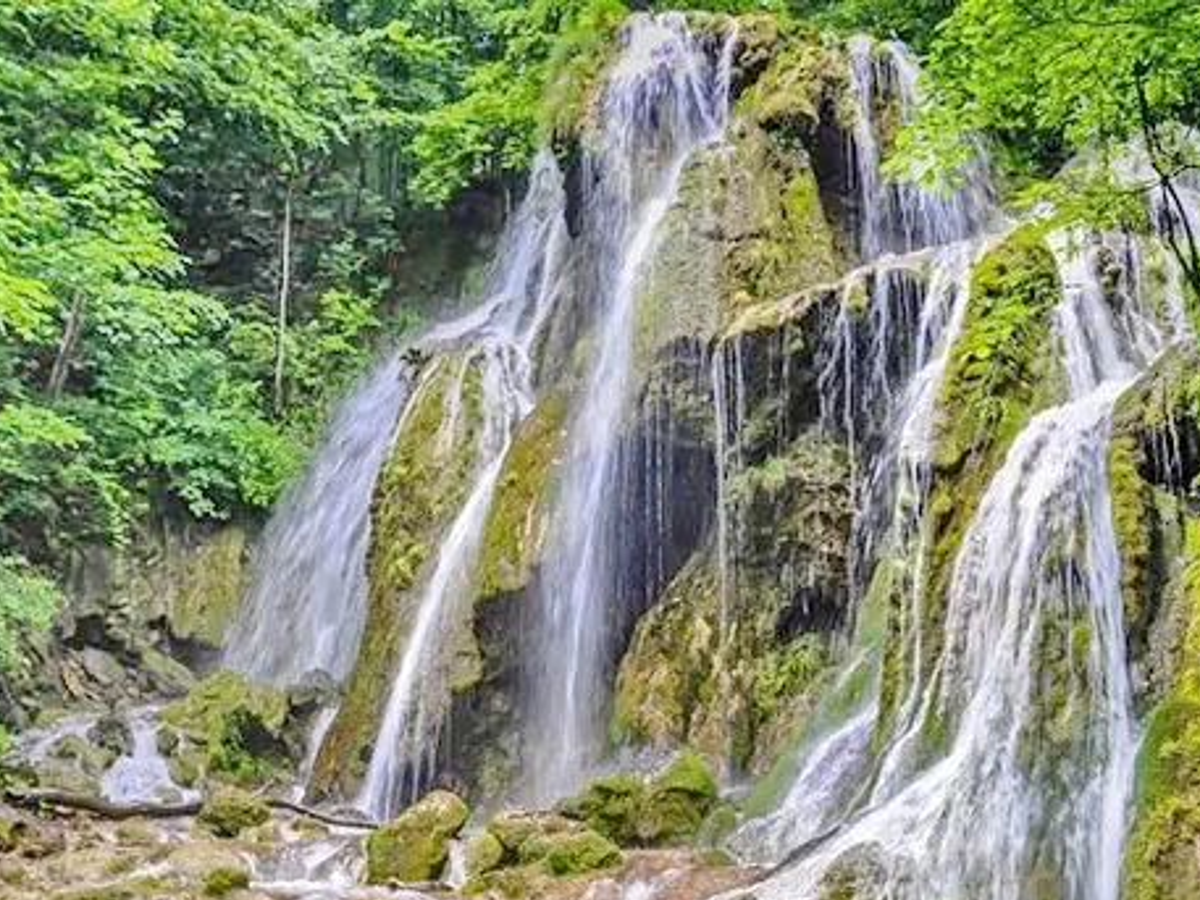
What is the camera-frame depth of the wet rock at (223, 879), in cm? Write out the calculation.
Edge pixels: (202, 889), (249, 872)
Physical size parallel to the image plane ~ 30.5 cm
Apparent size = sqrt((249 - 202)**2 + (889 - 872)**2) = 50 px
Focal length ~ 1310 px
Depth = focal length * physical size / apparent size = 1310 * 30.5 / 50 = 799.1 cm
